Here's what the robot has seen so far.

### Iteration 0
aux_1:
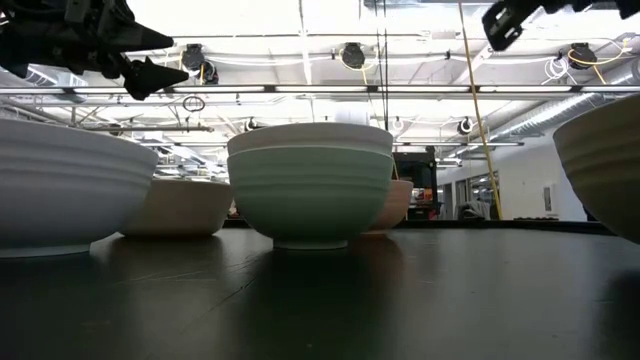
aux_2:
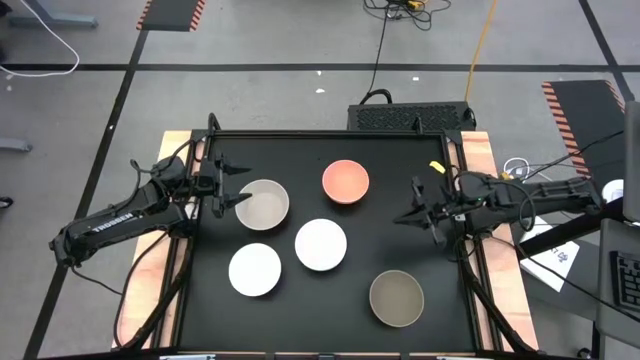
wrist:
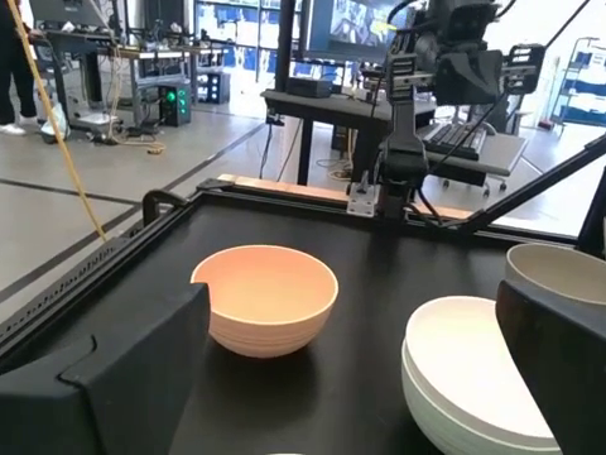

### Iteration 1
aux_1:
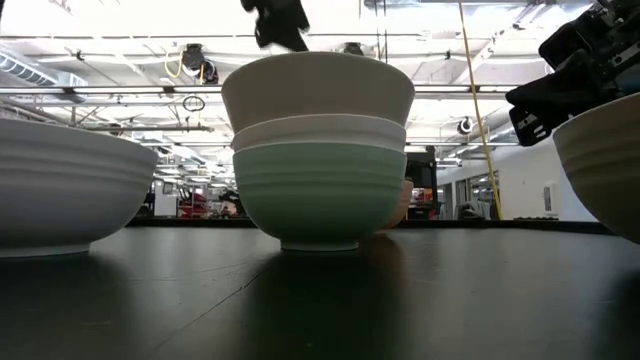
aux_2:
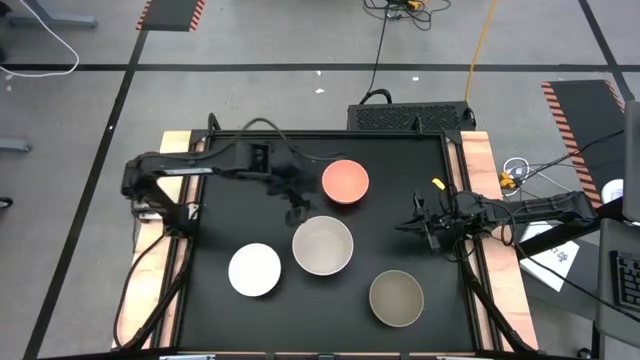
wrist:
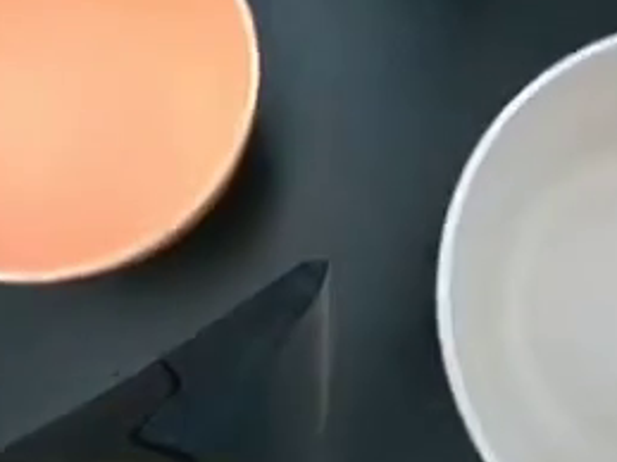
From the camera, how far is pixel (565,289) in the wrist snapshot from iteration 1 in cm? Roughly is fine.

~30 cm

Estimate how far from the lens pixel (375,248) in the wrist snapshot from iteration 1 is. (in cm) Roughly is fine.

~35 cm

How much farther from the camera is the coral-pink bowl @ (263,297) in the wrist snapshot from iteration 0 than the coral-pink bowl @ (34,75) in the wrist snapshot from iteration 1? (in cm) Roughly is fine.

12 cm

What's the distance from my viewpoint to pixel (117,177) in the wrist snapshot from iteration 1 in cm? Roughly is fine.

~35 cm

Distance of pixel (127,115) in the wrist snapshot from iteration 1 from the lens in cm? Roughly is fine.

~36 cm

